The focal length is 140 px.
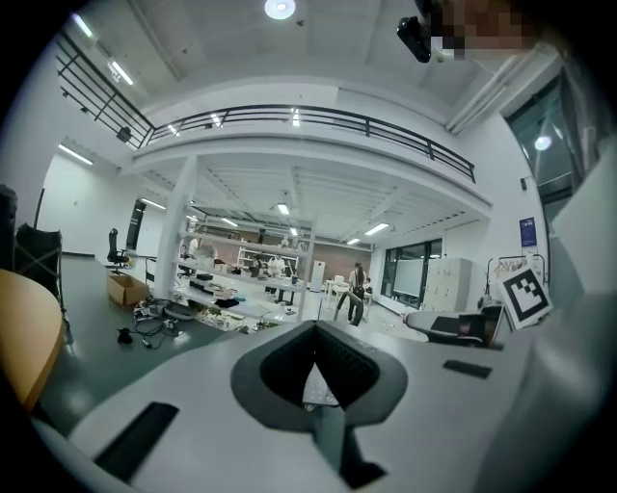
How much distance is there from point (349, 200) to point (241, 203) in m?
3.245

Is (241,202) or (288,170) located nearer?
(288,170)

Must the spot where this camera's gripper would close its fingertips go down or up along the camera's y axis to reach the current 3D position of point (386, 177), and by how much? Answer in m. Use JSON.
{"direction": "up", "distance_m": 1.026}

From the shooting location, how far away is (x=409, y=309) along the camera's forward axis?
12.778ft

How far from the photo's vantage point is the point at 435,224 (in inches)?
126.30

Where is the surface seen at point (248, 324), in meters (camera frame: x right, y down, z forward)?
(-0.967, 1.165, 1.996)

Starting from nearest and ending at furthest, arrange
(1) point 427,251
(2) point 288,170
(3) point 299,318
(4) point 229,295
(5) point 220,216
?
(3) point 299,318
(4) point 229,295
(2) point 288,170
(5) point 220,216
(1) point 427,251

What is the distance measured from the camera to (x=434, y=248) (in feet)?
11.999

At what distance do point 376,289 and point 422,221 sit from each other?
3.331 metres

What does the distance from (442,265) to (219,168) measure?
5123 mm

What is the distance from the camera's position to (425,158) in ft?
5.193

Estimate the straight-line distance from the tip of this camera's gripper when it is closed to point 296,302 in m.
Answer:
4.588

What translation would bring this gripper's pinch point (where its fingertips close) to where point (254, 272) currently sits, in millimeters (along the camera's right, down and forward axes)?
(-728, 257, 1647)

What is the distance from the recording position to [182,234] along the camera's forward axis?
1.684 m

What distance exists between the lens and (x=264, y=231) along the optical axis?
1.730 m

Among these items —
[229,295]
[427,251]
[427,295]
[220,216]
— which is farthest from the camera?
[427,251]

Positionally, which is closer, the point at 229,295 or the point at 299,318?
the point at 299,318

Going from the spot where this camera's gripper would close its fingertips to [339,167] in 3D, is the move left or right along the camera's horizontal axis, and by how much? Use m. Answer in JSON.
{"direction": "right", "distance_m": 0.370}

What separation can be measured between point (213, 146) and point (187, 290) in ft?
7.102

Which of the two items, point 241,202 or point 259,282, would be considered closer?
point 259,282

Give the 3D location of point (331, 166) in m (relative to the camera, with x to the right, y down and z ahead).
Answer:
(0.265, -1.096, 1.771)

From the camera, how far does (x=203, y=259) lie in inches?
68.09

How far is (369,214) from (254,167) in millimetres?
2919

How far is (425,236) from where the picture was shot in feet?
11.651

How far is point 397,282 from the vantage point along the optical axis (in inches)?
199.52

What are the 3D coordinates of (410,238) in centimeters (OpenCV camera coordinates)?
(324.0, -33.6, 423.3)

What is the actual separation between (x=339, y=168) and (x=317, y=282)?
4856 millimetres
